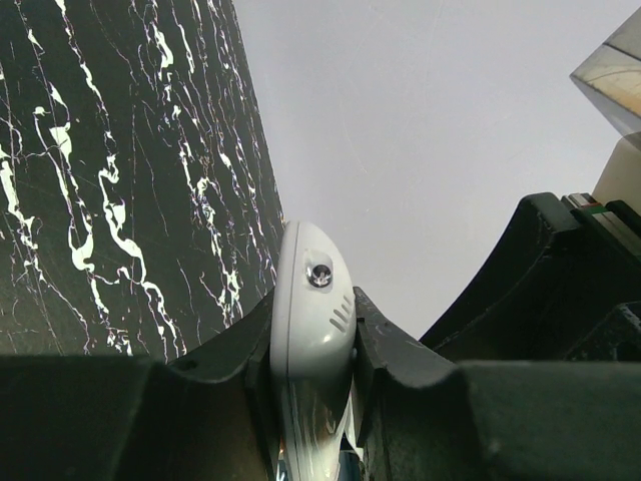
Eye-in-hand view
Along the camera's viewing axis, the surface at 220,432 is 2.2 inches out.
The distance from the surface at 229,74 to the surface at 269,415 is 21.6 inches.
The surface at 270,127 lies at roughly 27.0 inches from the camera.
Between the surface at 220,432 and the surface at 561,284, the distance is 5.1 inches.
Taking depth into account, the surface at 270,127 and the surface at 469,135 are 13.4 inches apart.
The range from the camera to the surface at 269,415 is 3.5 inches.
